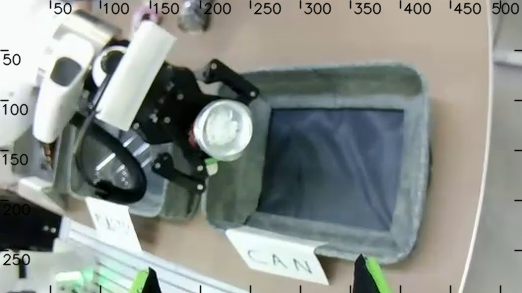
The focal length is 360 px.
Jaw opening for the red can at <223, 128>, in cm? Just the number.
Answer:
4.9
